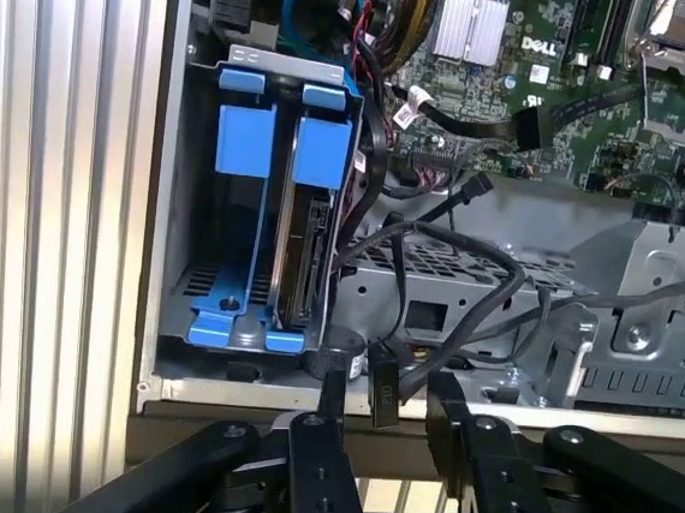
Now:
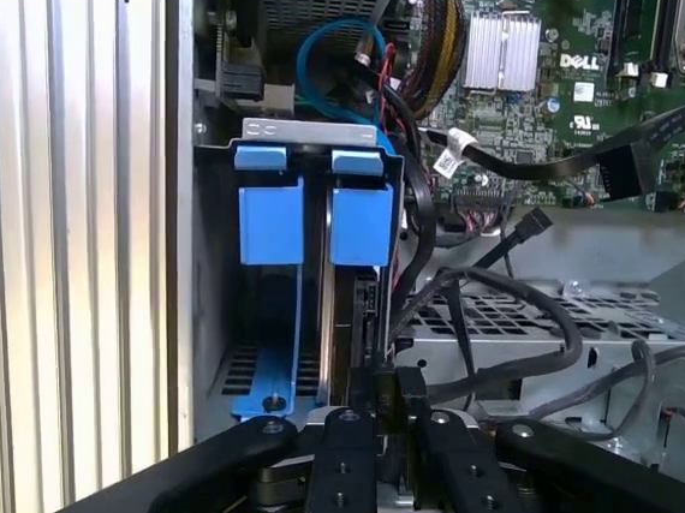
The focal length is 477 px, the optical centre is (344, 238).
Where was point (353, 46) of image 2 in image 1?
out of view
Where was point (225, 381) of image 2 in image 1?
[187, 285]
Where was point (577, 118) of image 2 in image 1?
[530, 97]
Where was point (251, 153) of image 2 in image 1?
[234, 75]
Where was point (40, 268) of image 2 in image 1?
[15, 171]
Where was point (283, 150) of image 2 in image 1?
[262, 77]
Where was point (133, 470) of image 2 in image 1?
[89, 370]
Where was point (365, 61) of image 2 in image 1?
[347, 16]
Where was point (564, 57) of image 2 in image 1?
[526, 39]
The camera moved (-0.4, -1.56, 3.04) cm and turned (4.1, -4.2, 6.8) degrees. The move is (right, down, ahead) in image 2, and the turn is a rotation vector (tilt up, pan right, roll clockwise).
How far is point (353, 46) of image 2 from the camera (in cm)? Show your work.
Same point in image 1: out of view, so can't triangulate
Estimated depth ≈ 21.7 cm
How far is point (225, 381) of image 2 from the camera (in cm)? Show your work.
Same point in image 1: (187, 285)
Lens distortion: small
Without the rotation = (187, 285) rotated by (-4.1, 4.2, -6.8) degrees = (232, 334)
Shift in y = 334 - 381 = -47 px
Pixels from centre = 334 - 238 = 96 px
Depth = (focal length * move down - pixels from centre * move ahead) / shift = (477 * (-1.56) - 96 * 3.04) / (-47) = (-744.12 - 291.84) / (-47) = -1035.96 / (-47) = 22.0 cm
